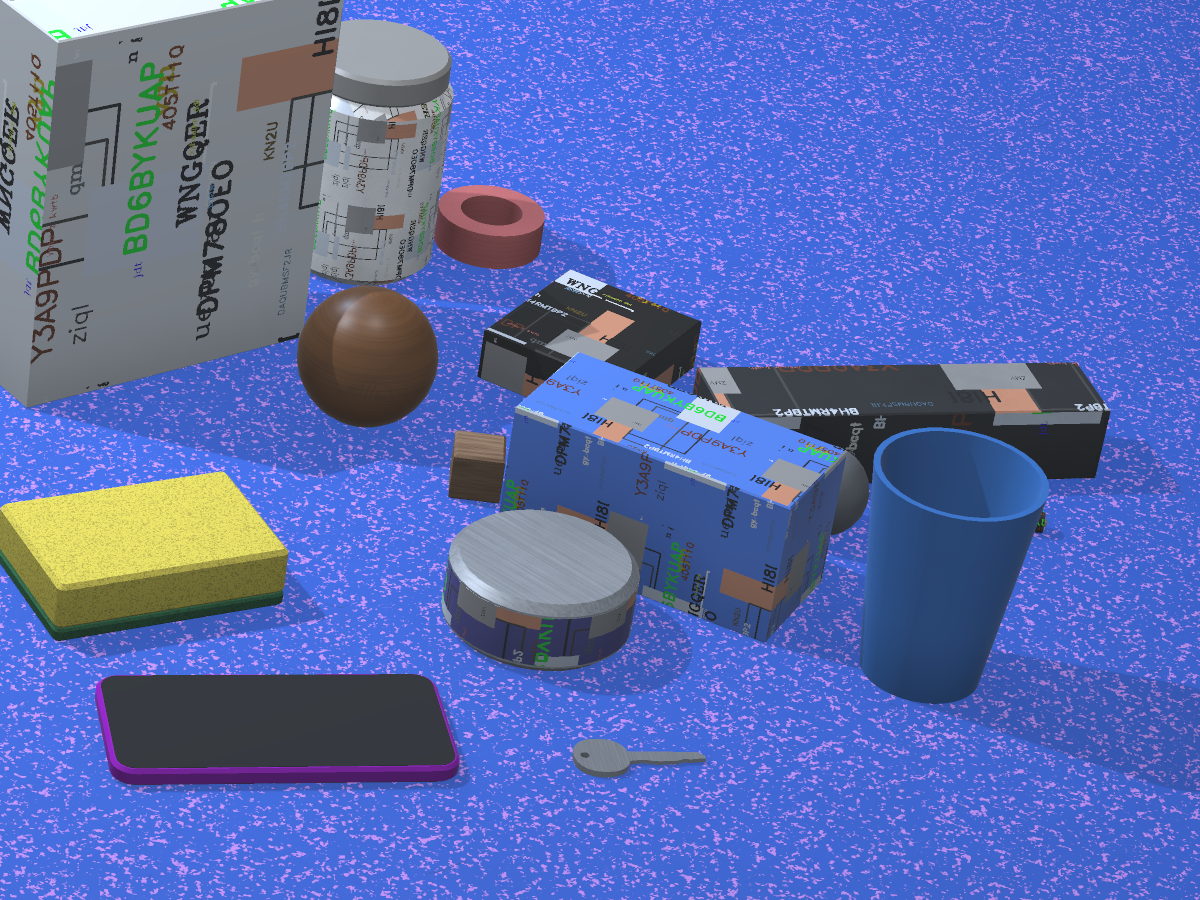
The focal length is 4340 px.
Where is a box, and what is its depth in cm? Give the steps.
Location: (681, 490)
Opposite edges: (511, 438), (826, 554)
Size in pixels = sqrt((826 - 511)**2 + (554 - 438)**2) = 336 px
Real size ~ 15.3 cm
Distance = focal length * real size / size in pixels = 4340 * 15.3 / 336 = 197.6 cm
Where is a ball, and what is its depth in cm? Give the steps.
Location: (367, 356)
Opposite edges: (336, 419), (399, 293)
Size in pixels = sqrt((399 - 336)**2 + (419 - 293)**2) = 141 px
Real size ~ 6.6 cm
Distance = focal length * real size / size in pixels = 4340 * 6.6 / 141 = 203.1 cm
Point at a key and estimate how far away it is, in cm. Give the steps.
Location: (620, 759)
Opposite edges: (573, 758), (705, 758)
Size in pixels = 705 - 573 = 132 px
Real size ~ 5.8 cm
Distance = focal length * real size / size in pixels = 4340 * 5.8 / 132 = 190.7 cm
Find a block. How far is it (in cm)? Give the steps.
Location: (477, 466)
Opposite edges: (473, 500), (481, 433)
Size in pixels = sqrt((481 - 473)**2 + (500 - 433)**2) = 67 px
Real size ~ 3.2 cm
Distance = focal length * real size / size in pixels = 4340 * 3.2 / 67 = 207.3 cm
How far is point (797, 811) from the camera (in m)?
1.831
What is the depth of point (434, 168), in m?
2.153
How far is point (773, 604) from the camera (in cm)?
193.1
